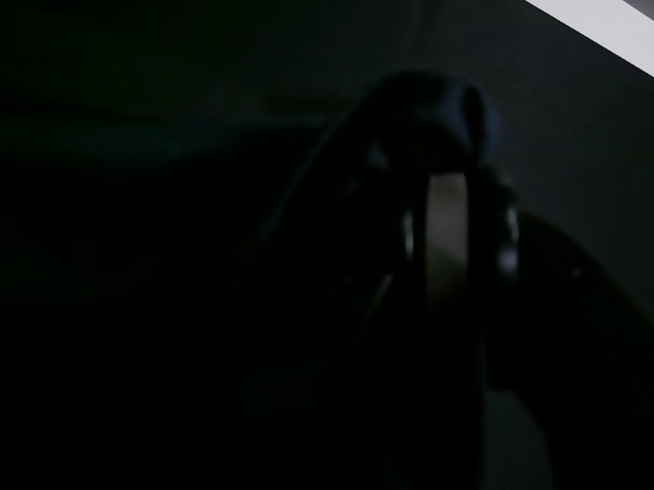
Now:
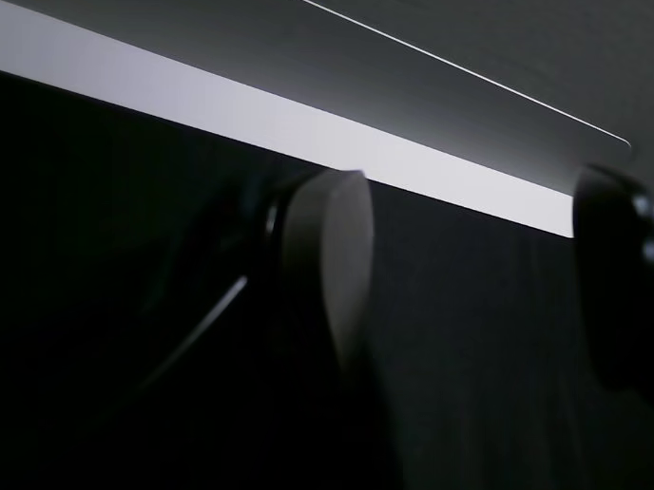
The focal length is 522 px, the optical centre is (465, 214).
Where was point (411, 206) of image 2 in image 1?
[577, 50]
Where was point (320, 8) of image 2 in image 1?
out of view
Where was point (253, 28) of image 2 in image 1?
out of view
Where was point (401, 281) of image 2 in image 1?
[559, 130]
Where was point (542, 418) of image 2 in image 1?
out of view
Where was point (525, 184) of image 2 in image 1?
out of view
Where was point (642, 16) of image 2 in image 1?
out of view
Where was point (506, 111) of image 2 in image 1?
out of view
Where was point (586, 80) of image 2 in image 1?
out of view
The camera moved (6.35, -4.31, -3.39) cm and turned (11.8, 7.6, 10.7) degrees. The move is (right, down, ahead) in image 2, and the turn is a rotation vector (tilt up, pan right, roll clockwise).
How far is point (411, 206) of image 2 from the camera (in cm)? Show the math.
Same point in image 1: (577, 50)
Lens distortion: small
Without the rotation = (577, 50) rotated by (-11.8, -7.6, -10.7) degrees = (482, 153)
Shift in x = 482 - 411 = 71 px
Pixels from centre = 482 - 465 = 17 px
Depth = (focal length * move right - pixels from centre * move ahead) / shift = (522 * 6.35 - 17 * (-3.39)) / 71 = (3314.7 - (-57.63)) / 71 = 3372.33 / 71 = 47.5 cm
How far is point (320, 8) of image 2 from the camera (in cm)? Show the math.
Same point in image 1: out of view, so can't triangulate
Depth: about 37.6 cm
